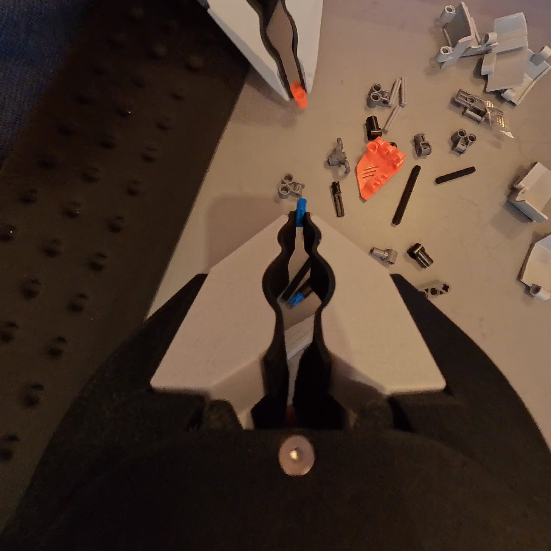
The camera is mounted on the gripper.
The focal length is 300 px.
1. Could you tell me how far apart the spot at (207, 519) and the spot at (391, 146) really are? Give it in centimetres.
20.5 centimetres.
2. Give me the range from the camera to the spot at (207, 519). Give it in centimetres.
4.8 centimetres.
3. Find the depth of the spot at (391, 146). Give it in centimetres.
18.8 centimetres.
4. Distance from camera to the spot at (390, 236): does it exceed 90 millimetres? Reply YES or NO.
YES.
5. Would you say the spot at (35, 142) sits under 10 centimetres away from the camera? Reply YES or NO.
NO.
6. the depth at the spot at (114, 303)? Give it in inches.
6.4 inches.
